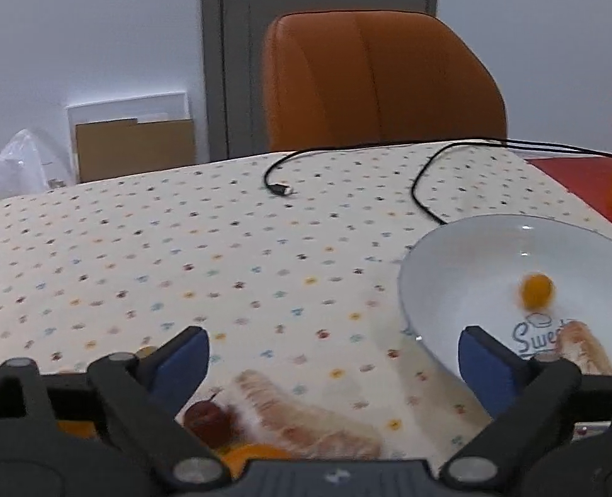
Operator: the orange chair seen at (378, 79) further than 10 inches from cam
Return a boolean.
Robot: true
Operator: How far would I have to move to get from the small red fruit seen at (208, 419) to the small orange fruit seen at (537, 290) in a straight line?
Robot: approximately 9.0 inches
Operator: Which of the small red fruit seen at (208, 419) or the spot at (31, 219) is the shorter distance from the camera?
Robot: the small red fruit seen at (208, 419)
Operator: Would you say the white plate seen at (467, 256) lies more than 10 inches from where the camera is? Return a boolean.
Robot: true
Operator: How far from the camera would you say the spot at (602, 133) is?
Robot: approximately 37.4 inches
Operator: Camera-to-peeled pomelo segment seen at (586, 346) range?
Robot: approximately 9.4 inches
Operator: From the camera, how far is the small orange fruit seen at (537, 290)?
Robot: approximately 11.6 inches
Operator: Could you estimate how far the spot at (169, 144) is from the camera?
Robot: approximately 63.0 inches
